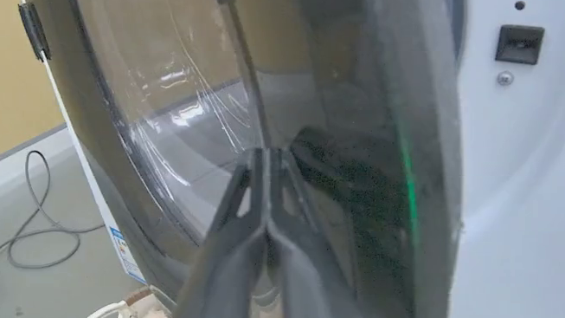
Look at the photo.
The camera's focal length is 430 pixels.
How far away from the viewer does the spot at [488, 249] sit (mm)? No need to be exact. 332mm.
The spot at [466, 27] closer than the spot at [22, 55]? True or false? True.
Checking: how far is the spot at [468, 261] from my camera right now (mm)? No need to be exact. 347mm.
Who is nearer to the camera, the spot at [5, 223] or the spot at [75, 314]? The spot at [75, 314].
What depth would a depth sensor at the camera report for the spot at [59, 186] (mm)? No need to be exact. 1034mm.
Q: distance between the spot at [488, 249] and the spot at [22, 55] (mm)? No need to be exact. 1111mm.
